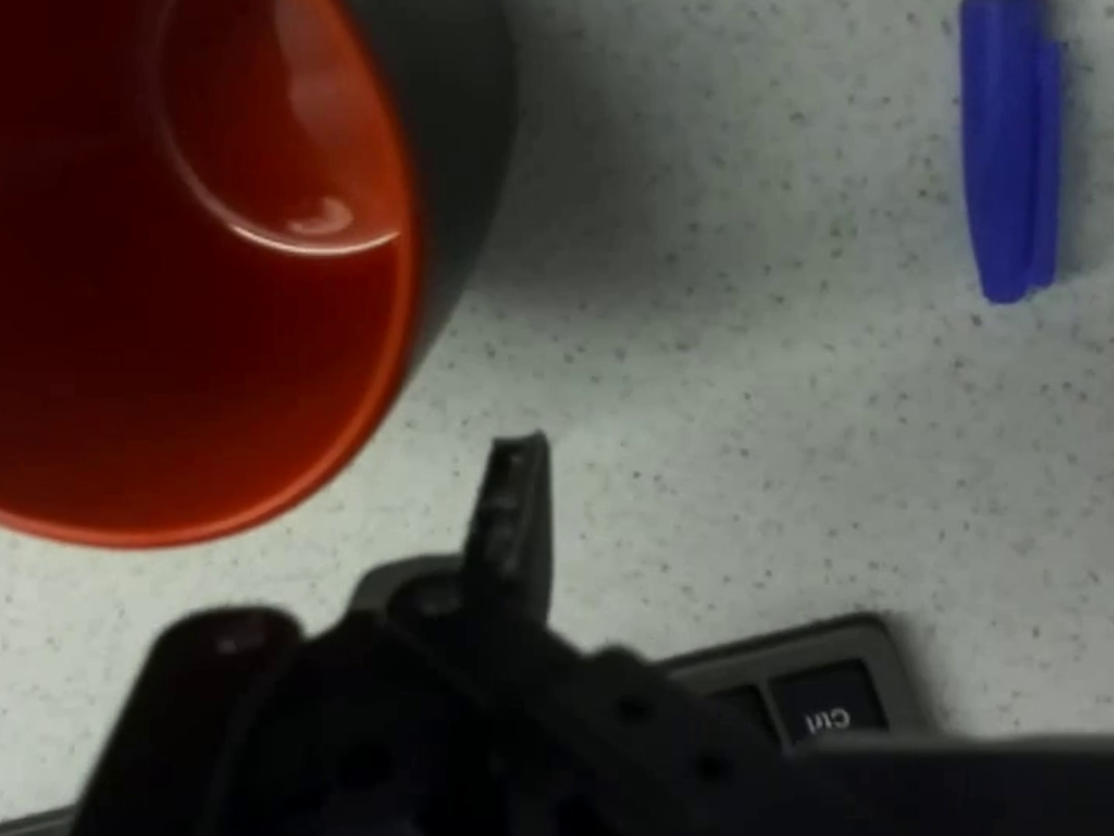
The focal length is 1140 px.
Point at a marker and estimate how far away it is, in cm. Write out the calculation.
Location: (1010, 58)
Edge pixels: (961, 40), (1049, 38)
Span in pixels = √((1049 - 961)² + (40 - 38)²) = 88 px
True span ≈ 1.4 cm
Depth = focal length × true span / span in pixels = 1140 × 1.4 / 88 = 18.1 cm
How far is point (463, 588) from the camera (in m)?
0.117
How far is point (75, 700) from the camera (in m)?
0.279
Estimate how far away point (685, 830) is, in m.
0.080
